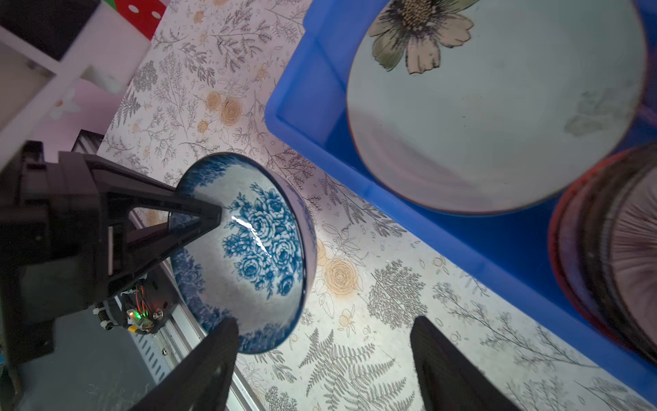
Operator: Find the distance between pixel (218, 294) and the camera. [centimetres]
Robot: 17.8 centimetres
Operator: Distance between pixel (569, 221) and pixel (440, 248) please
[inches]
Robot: 3.1 inches
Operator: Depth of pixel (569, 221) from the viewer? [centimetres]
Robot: 13.7 centimetres
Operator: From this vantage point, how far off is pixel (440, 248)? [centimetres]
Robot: 13.4 centimetres
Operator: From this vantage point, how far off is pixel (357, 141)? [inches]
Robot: 8.2 inches
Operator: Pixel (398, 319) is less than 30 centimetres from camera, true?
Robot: Yes
